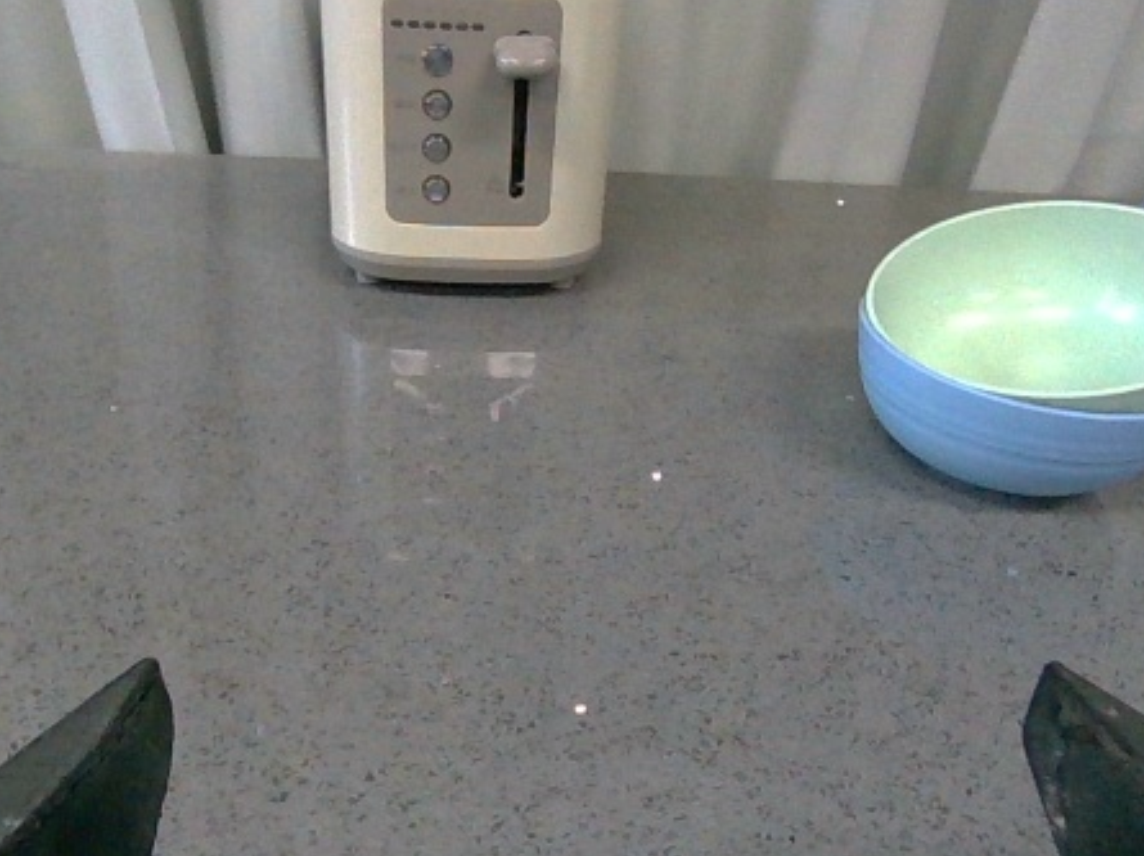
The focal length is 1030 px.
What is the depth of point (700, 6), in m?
0.717
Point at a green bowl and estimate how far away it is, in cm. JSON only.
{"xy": [1096, 307], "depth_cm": 43.7}
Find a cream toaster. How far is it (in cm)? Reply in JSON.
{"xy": [469, 3], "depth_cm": 47.3}
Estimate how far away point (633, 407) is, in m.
0.468
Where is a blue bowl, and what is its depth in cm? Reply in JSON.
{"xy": [988, 440], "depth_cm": 37.0}
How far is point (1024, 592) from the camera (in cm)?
35.9
